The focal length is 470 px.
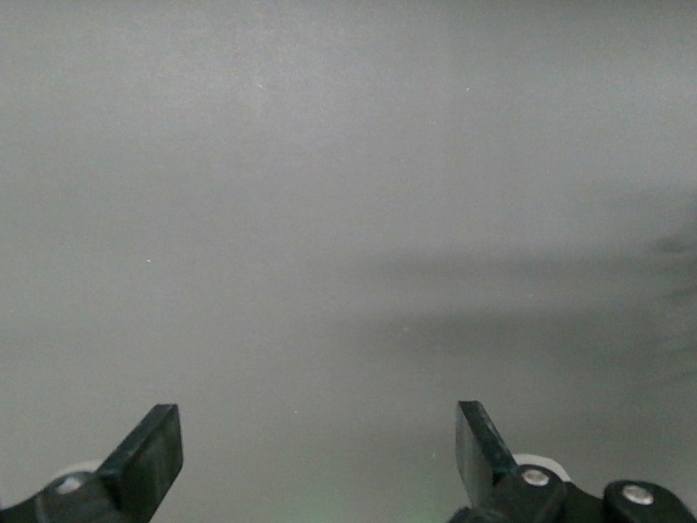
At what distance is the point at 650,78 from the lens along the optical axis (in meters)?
0.513

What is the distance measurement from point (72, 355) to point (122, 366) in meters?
0.066

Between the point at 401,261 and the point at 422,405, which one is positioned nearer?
the point at 401,261

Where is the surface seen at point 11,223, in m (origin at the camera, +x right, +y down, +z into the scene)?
(-0.409, -0.046, 0.569)

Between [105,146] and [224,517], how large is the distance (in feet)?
1.698

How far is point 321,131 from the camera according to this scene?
53.5 cm

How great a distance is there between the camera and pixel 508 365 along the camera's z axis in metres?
0.597

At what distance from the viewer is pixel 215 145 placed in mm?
541

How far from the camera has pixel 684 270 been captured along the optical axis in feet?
1.849

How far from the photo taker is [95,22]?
1.681ft

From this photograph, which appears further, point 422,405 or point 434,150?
point 422,405

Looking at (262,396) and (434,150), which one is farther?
(262,396)

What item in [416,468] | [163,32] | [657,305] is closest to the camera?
[163,32]

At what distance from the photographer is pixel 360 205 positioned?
21.81 inches

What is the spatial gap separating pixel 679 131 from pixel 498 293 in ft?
0.888

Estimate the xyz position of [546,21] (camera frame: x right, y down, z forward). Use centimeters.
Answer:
(21.4, -25.9, 50.2)

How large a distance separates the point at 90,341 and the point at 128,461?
0.561 metres

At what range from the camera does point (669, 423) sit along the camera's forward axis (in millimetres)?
612

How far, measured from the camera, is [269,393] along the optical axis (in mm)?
615

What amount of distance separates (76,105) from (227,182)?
19.1cm

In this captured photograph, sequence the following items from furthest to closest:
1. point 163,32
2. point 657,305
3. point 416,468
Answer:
point 416,468 > point 657,305 > point 163,32

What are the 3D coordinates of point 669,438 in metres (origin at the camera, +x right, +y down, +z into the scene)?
(0.422, 0.232, 0.617)

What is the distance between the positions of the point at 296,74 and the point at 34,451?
60.7 cm
